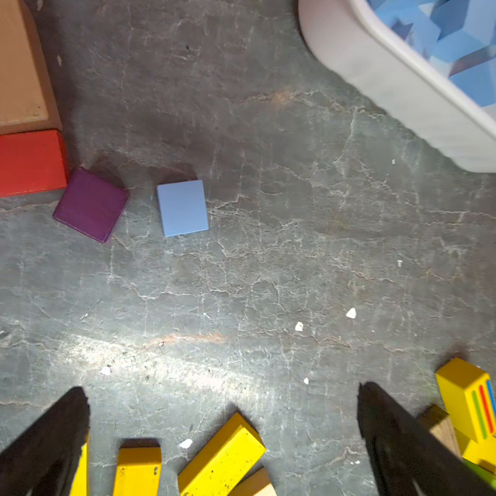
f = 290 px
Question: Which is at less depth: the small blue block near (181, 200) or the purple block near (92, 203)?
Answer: the purple block

